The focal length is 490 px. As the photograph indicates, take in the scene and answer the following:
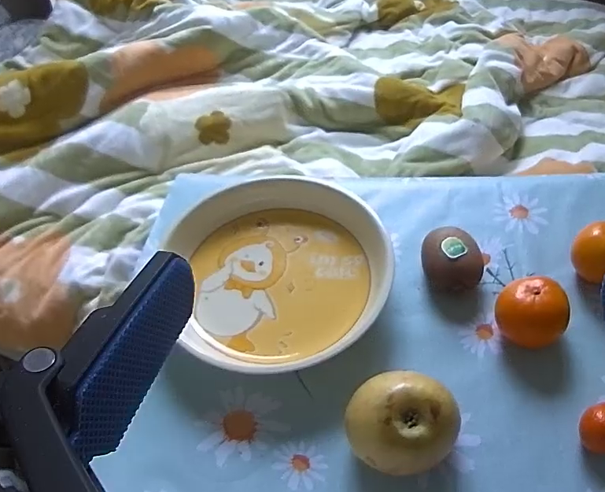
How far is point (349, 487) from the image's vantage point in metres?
0.300

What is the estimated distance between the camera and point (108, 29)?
3.254ft

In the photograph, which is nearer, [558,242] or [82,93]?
[558,242]

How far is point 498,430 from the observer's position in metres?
0.307

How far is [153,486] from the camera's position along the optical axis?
310mm

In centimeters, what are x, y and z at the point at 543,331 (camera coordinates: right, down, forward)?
(16.7, 7.0, 31.7)

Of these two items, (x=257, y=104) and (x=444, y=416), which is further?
(x=257, y=104)

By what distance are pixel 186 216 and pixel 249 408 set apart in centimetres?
17.9

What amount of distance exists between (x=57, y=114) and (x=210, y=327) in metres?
0.687

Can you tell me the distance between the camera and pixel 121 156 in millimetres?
815

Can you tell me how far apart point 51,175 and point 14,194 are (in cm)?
8.1

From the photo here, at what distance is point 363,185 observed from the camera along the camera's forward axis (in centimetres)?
48.6

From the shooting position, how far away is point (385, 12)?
1097mm

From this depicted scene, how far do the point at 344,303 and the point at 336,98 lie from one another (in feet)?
1.799

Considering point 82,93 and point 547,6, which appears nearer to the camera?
point 82,93

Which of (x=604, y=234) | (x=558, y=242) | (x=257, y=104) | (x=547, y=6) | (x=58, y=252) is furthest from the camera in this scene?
(x=547, y=6)

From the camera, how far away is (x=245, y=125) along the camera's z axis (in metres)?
0.832

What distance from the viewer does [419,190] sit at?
47.1 centimetres

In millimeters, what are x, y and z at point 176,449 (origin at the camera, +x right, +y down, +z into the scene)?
(-96, 153, 328)

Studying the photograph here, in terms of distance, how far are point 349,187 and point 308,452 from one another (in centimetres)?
26.9

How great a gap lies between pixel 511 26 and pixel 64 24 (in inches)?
42.74

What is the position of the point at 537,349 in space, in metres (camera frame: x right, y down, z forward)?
(0.175, 0.090, 0.342)

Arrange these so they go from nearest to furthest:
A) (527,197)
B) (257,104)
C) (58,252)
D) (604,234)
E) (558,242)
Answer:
(604,234), (558,242), (527,197), (58,252), (257,104)
